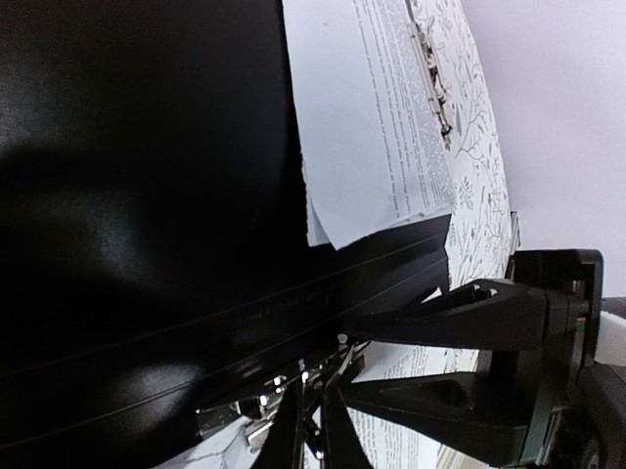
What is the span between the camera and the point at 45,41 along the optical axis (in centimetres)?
5.4

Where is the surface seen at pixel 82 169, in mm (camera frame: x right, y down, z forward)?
(-51, -14, 63)

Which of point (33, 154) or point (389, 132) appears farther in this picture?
point (389, 132)

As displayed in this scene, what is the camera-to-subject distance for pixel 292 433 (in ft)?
0.220

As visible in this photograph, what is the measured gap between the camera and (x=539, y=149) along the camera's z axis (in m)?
0.448

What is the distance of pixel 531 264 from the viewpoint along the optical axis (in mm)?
128

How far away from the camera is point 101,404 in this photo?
2.49 inches

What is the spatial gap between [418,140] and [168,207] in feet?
0.542

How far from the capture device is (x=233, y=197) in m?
0.098

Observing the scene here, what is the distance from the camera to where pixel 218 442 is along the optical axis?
8.9 cm

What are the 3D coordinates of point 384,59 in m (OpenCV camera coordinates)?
(0.043, -0.099, 0.172)

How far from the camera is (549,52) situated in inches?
14.02

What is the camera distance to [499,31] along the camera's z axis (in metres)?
0.380

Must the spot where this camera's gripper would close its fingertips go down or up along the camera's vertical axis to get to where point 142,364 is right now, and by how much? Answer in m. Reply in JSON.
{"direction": "up", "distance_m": 0.017}

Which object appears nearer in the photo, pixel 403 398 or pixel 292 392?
pixel 292 392

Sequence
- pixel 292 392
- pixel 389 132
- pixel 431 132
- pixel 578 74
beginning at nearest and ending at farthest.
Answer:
1. pixel 292 392
2. pixel 389 132
3. pixel 431 132
4. pixel 578 74

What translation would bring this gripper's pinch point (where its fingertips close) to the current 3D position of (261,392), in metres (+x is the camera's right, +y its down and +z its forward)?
(-0.017, 0.003, 0.009)

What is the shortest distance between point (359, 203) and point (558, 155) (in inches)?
19.42

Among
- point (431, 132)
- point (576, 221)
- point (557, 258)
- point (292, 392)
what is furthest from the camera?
point (576, 221)

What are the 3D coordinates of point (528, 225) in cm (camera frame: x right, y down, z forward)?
(41.5, -0.9, 54.1)

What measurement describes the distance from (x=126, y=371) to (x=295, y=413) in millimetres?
44

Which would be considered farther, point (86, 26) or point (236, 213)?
point (236, 213)

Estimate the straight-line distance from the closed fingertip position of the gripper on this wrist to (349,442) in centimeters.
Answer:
3.2

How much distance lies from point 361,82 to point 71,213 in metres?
0.140

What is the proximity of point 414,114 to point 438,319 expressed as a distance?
0.139 meters

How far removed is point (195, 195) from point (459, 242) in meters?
0.244

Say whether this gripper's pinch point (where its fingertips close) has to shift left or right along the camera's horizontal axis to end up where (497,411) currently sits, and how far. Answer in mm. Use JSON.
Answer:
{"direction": "right", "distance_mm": 69}
